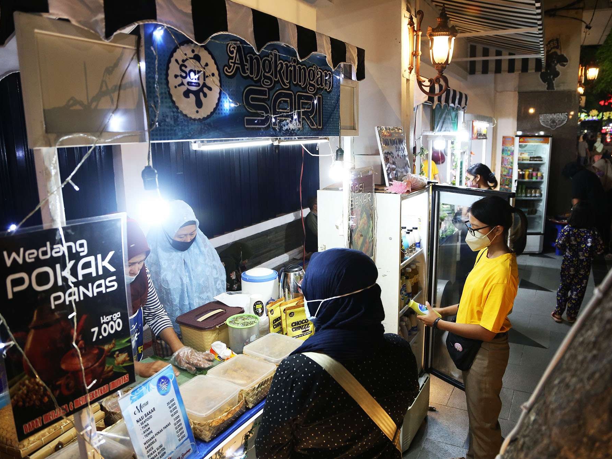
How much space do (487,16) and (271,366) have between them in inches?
245

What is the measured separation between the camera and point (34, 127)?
1675 mm

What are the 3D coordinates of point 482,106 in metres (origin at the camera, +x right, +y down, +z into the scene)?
(4.52, -3.15, 11.29)

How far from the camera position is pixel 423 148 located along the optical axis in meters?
6.17

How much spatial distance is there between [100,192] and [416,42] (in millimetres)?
4005

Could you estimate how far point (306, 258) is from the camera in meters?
6.43

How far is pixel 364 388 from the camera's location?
75.5 inches

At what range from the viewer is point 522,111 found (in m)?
11.1

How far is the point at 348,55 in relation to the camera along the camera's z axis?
3.54m

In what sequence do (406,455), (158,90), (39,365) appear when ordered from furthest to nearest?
1. (406,455)
2. (158,90)
3. (39,365)

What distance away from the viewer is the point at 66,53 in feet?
5.86

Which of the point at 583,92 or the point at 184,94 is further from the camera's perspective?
the point at 583,92

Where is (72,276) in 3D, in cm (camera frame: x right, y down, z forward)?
(-86, 17, 167)

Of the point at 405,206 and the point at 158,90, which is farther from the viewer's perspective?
the point at 405,206

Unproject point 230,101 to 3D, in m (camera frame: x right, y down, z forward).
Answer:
(-0.45, -0.77, 2.67)

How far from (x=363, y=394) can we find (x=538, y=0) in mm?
5314

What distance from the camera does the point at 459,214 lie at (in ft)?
17.8

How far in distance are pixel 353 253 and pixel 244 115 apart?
48.6 inches

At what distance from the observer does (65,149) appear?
3212mm

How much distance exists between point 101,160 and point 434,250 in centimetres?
329

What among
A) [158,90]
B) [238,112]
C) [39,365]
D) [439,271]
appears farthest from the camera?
[439,271]

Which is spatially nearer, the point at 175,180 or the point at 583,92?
the point at 175,180

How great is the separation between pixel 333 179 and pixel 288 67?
3530 millimetres
